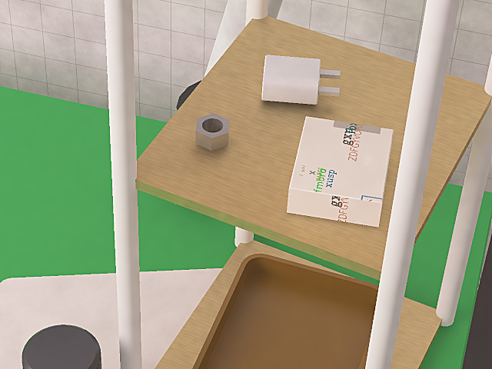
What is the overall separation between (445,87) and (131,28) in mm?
314

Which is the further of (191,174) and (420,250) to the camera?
(420,250)

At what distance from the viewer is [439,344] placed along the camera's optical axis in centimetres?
127.3

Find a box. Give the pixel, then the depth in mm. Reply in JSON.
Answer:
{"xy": [340, 171], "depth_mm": 970}

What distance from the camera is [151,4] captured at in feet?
5.19

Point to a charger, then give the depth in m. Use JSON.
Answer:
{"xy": [296, 80], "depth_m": 1.047}

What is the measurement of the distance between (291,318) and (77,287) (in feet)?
0.72

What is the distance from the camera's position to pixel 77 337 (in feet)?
3.62

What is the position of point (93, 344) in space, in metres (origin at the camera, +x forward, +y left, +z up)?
(1.099, 0.129, -0.135)

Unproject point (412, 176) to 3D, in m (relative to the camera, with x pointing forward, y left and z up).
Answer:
(0.850, -0.109, 0.005)

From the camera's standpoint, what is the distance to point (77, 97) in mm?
1723

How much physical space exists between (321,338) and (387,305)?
320 mm

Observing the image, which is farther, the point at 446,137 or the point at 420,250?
the point at 420,250

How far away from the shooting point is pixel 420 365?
1242 millimetres

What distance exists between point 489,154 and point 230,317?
1.009 feet

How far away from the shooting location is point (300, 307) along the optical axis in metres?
1.28

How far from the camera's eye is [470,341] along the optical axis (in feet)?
7.90

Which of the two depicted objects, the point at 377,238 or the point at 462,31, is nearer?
the point at 377,238

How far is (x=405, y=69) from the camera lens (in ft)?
3.62
